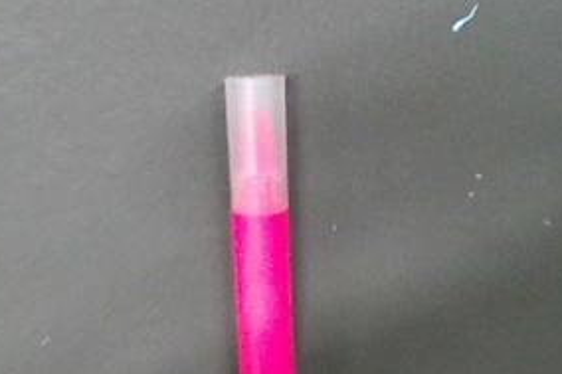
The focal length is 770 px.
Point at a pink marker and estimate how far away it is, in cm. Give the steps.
Pixel: (254, 99)
Edge pixels: (235, 306), (291, 303)
Size in the image = sqrt((291 - 235)^2 + (306 - 303)^2) = 56 px
Actual size: about 1.6 cm
Distance from the camera = focal length * actual size / size in the image = 770 * 1.6 / 56 = 22.0 cm
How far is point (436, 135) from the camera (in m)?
0.214
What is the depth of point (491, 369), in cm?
23.5
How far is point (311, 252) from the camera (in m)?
0.222
